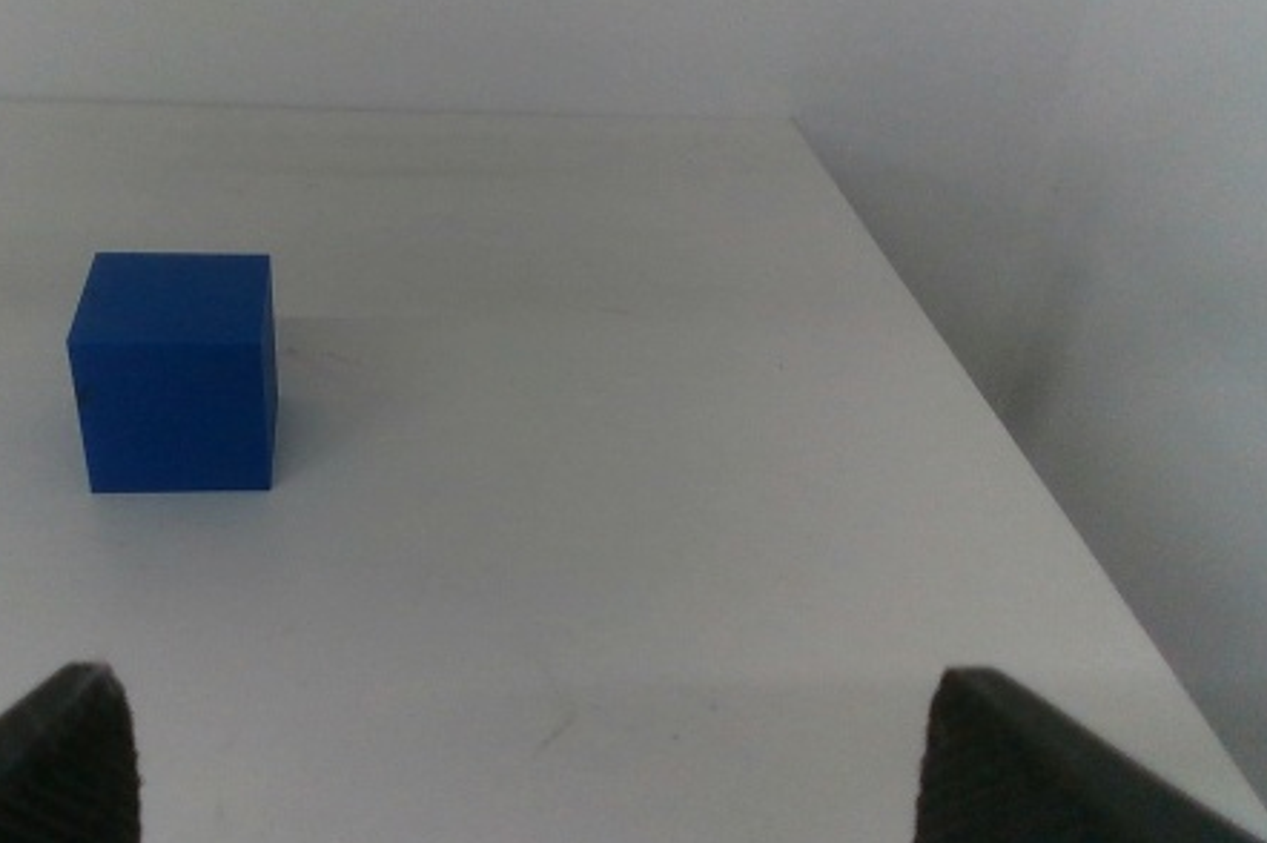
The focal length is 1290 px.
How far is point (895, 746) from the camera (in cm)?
31.5
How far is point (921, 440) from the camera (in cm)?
42.8
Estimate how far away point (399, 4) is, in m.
0.61
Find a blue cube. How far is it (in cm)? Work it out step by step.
Location: (170, 371)
Edge pixels: (171, 253), (171, 491)
Size in the image = 491 - 253 = 238 px
Real size ≈ 7.1 cm
Distance = focal length * real size / size in the image = 1290 * 7.1 / 238 = 38.5 cm
